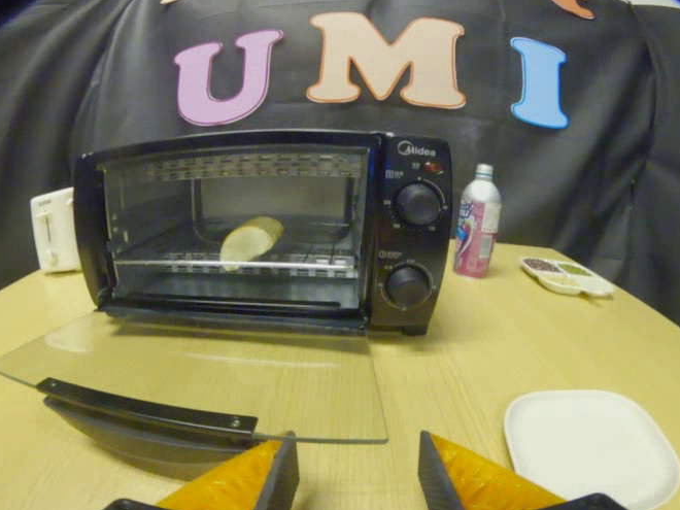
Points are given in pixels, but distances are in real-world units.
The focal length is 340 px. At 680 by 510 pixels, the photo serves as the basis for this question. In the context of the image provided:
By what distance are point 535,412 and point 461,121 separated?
694 millimetres

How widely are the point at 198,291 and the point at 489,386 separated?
0.962ft

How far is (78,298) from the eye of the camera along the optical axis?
362 millimetres

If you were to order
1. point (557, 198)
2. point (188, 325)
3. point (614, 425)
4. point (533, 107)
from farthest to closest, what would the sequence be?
point (557, 198) → point (533, 107) → point (188, 325) → point (614, 425)

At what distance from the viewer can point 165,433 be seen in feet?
0.49

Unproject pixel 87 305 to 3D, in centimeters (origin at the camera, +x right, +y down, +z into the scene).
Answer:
(-33.1, 5.7, 34.4)

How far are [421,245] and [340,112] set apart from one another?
55.8 cm

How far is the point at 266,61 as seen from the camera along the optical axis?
0.66 metres

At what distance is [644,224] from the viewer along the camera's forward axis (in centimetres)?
63.4

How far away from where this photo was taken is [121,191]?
11.54 inches

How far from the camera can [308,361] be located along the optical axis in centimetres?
26.9

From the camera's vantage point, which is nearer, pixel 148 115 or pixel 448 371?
pixel 448 371

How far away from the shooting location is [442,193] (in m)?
0.25

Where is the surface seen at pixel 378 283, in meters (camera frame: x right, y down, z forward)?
(0.032, 0.027, 0.279)

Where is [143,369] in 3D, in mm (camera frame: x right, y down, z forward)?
(-175, 105, 243)

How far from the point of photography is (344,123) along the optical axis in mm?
699

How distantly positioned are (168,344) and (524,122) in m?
0.84

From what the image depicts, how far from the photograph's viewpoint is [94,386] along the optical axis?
8.09 inches

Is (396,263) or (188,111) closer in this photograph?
(396,263)

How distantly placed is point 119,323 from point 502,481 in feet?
1.27

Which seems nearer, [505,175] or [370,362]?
[370,362]

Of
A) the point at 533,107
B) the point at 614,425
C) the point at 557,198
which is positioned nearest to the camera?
the point at 614,425

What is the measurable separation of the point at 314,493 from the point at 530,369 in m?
0.23
